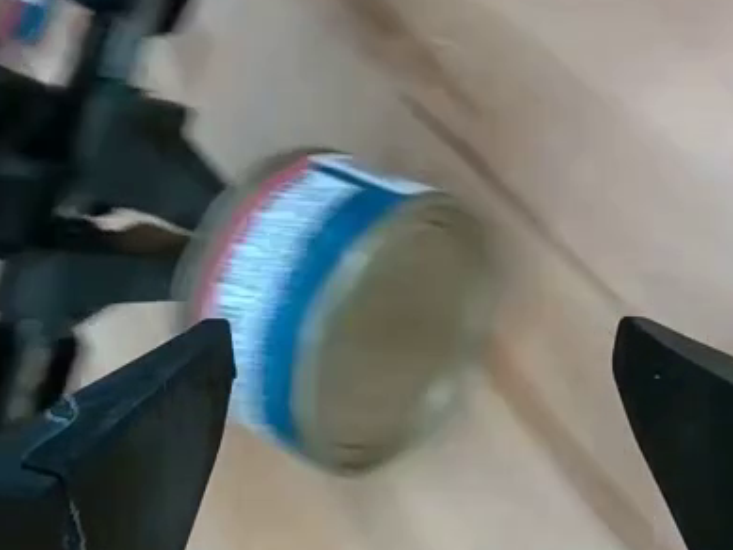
The surface at (334, 451) is at a depth of 159 mm.
Checking the surface at (206, 473) against the surface at (554, 479), the one with less depth is the surface at (206, 473).
From the camera, the surface at (505, 230) is more distant than the surface at (172, 436) by 109 mm.
Seen from the camera, the surface at (87, 168) lies at a depth of 167 mm.
As far as I can tell, the surface at (707, 106) is 156 mm from the camera.
The segment joining the surface at (206, 473) and the surface at (172, 436) has a length of 17 mm.
